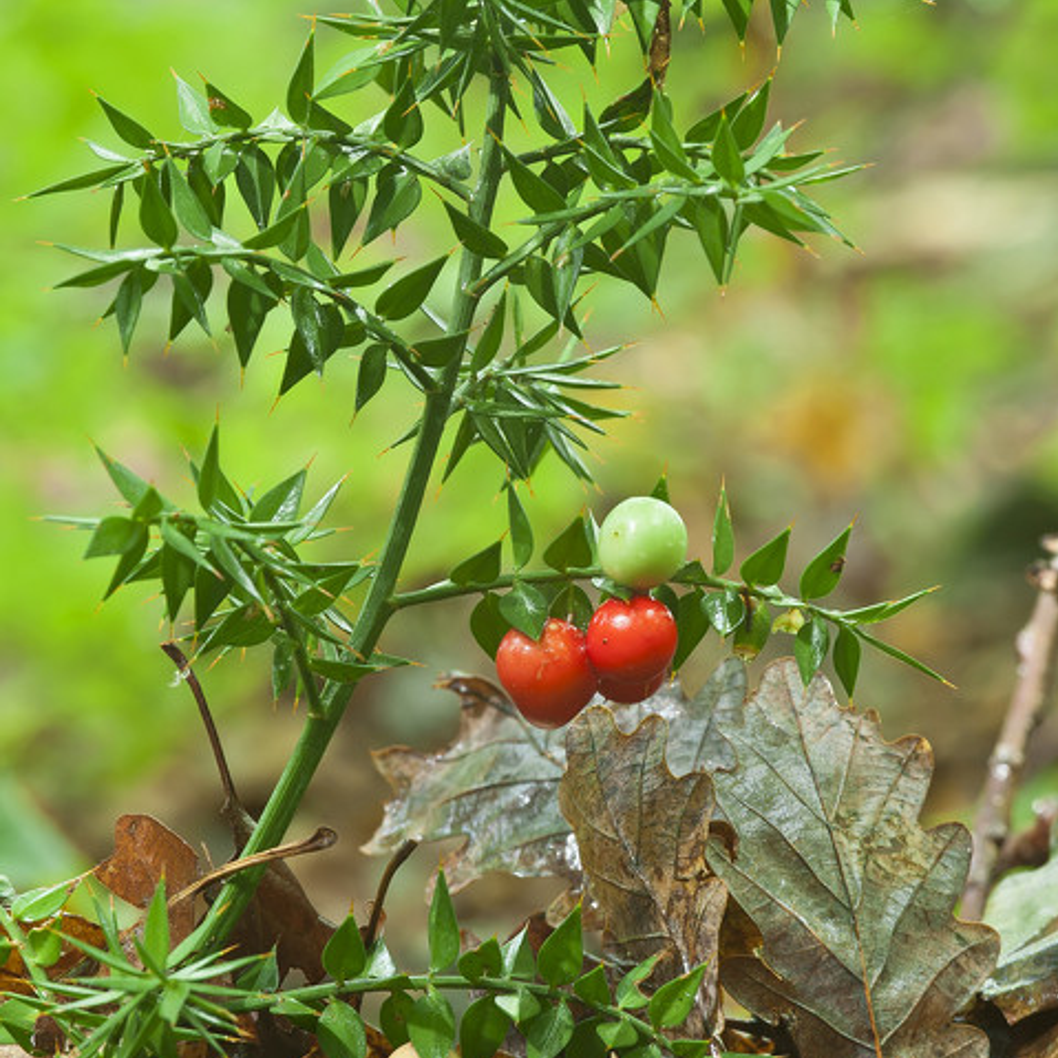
> Distance from the curled dry leaf at (x=851, y=908) to the green plant stem at (x=418, y=456)?
a: 6.9 inches b: 3.3 inches c: 0.8 inches d: 1.6 inches
b
> Range to the curled dry leaf at (x=851, y=908)?
a: 22.6 inches b: 73.3 inches c: 40.7 inches d: 12.5 inches
d
> Between the berry cluster at (x=610, y=630) and the butcher's broom plant at (x=447, y=319), what's the distance?
a: 1.8 inches b: 1.0 inches c: 3.2 inches
a
> Give the depth of the red berry at (x=546, y=672) relative to the camera.
a: 11.8 inches b: 20.3 inches
a
> Based on this photo, what's the distance between point (x=674, y=928) and the red berry at (x=546, y=672)?
a: 1.6 inches b: 0.5 inches c: 0.9 inches
a
> Find the depth of the green plant stem at (x=418, y=456).
a: 11.6 inches b: 44.6 inches c: 22.8 inches d: 5.9 inches
a
> distance from camera to the berry cluster?
a: 2.5 inches b: 5.4 inches c: 11.6 inches d: 25.0 inches
c
